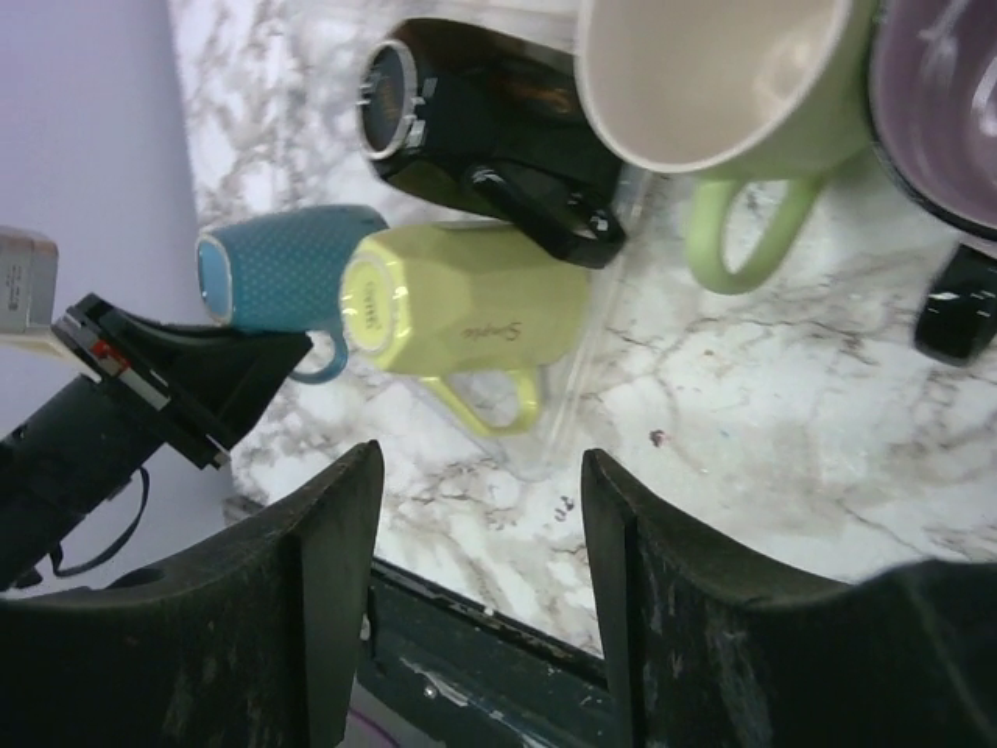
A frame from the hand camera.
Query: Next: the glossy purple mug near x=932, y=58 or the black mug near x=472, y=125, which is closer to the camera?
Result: The glossy purple mug
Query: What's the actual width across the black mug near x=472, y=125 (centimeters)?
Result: Approx. 6.8 centimeters
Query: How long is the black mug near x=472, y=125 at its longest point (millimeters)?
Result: Approx. 123 millimeters
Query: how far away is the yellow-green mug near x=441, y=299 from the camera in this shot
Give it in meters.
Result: Approx. 0.272 meters
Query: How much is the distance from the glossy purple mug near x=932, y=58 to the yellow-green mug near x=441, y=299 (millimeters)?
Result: Approx. 187 millimeters
